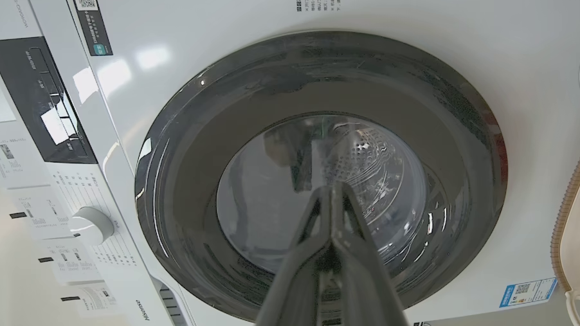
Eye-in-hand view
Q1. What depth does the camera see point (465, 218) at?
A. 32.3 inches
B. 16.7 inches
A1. B. 16.7 inches

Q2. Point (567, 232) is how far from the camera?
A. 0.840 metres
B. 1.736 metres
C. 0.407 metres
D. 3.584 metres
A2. C. 0.407 metres

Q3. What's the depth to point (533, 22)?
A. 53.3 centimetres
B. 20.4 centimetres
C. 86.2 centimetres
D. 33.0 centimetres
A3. D. 33.0 centimetres

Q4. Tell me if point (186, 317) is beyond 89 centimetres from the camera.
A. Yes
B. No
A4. B. No

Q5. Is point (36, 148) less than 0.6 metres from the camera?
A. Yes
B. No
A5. A. Yes

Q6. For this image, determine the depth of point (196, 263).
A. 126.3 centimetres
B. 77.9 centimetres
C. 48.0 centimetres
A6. C. 48.0 centimetres

